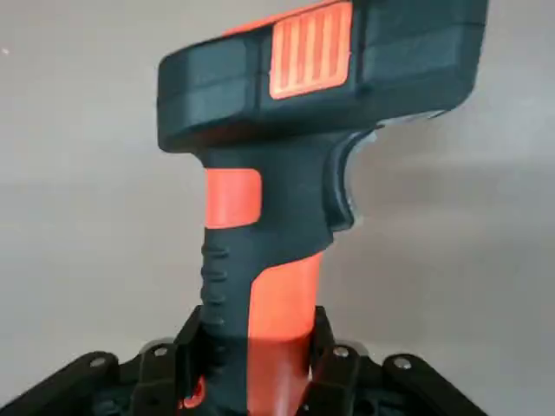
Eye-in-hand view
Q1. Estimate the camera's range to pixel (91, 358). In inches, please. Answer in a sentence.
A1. From where the picture was taken, pixel (91, 358) is about 4.0 inches away.

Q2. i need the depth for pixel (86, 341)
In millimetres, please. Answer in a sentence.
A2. Looking through the camera, pixel (86, 341) is about 297 millimetres away.

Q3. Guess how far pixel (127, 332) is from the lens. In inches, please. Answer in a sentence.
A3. Measured from the camera, pixel (127, 332) is 11.5 inches away.

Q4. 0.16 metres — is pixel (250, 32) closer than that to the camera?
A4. yes

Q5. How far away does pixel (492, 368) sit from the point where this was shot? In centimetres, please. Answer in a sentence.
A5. The z-distance from the camera to pixel (492, 368) is 25.8 centimetres.

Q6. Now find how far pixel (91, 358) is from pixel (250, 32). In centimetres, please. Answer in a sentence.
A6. Pixel (250, 32) and pixel (91, 358) sit about 10.6 centimetres from each other.

